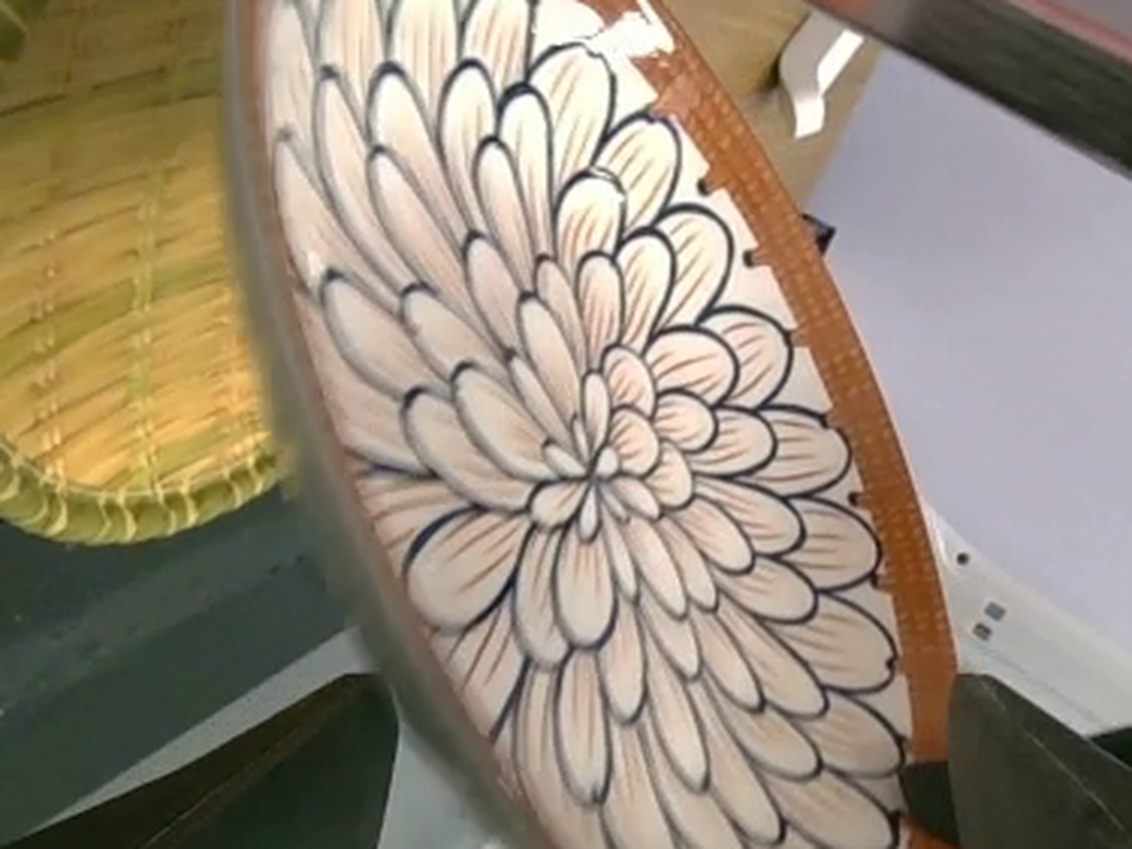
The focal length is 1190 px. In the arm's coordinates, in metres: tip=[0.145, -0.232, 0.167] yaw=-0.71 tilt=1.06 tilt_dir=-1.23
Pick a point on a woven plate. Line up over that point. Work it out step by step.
Woven plate: at (73, 333)
Where the gripper would land: (428, 541)
Gap right in the image ≈ 0.001 m
Gap up in the image ≈ -0.065 m, after correcting for the viewing angle (in raw pixels, the point is above the landing spot)
Image right, in the arm's axes = (cos(yaw), sin(yaw)) = (cos(-0.71), sin(-0.71)) = (0.758, -0.652)
Image up, in the arm's axes = (-sin(yaw), cos(yaw)) = (0.652, 0.758)
Move = gap right × image right + gap up × image up = 0.001 × (0.758, -0.652) + (-0.065) × (0.652, 0.758) = (-0.042, -0.050) m
Target = tip + move = (0.145, -0.232) + (-0.042, -0.050) = (0.103, -0.282) m
Length of the move = √((-0.042)² + (-0.050)²) = 0.065 m
Lined up to begin with (within 0.02 m)? 0.065 ≥ 0.02, so no
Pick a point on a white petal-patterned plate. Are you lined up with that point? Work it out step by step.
White petal-patterned plate: at (469, 194)
Where the gripper would land: (428, 541)
Gap right in the image ≈ 0.052 m
Gap up in the image ≈ -0.020 m, after correcting for the viewing angle (in raw pixels, the point is above the landing spot)
Image right, in the arm's axes = (cos(yaw), sin(yaw)) = (cos(-0.71), sin(-0.71)) = (0.758, -0.652)
Image up, in the arm's axes = (-sin(yaw), cos(yaw)) = (0.652, 0.758)
Move = gap right × image right + gap up × image up = 0.052 × (0.758, -0.652) + (-0.020) × (0.652, 0.758) = (0.026, -0.049) m
Target = tip + move = (0.145, -0.232) + (0.026, -0.049) = (0.171, -0.281) m
Length of the move = √(0.026² + (-0.049)²) = 0.055 m
Lined up (within 0.02 m)? 0.055 ≥ 0.02, so no
